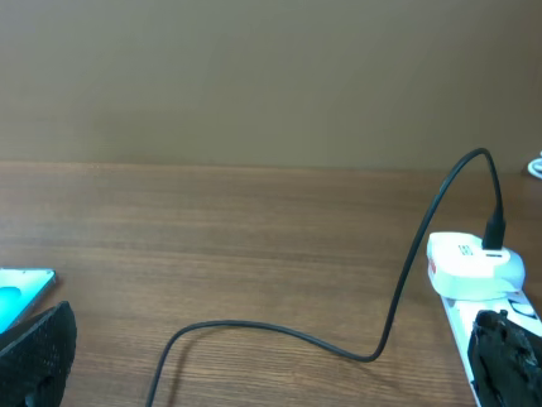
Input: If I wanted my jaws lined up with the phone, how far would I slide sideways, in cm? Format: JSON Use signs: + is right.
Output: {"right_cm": -24.7}
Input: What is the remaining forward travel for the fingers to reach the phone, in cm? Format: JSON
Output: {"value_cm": 21.4}
